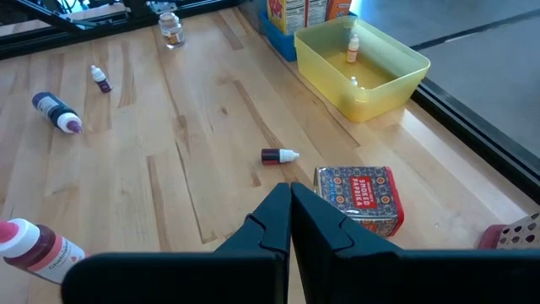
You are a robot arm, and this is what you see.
The horizontal direction the tiny bottle near column 170, row 21 must move in the image to reach the patterned tin near column 357, row 188 is right.
To reach the small bottle near column 36, row 250, the yellow tray near column 389, row 68 would have to move horizontally in the image, toward the left.
toward the patterned tin near column 357, row 188, the camera-relative depth direction for the tiny bottle near column 170, row 21: closer
In terms of distance from the viewer, the tiny bottle near column 170, row 21 is, compared with the small bottle near column 36, row 250, farther.
Looking at the image, the small bottle near column 36, row 250 is positioned relative to the patterned tin near column 357, row 188 in this vertical direction: down.
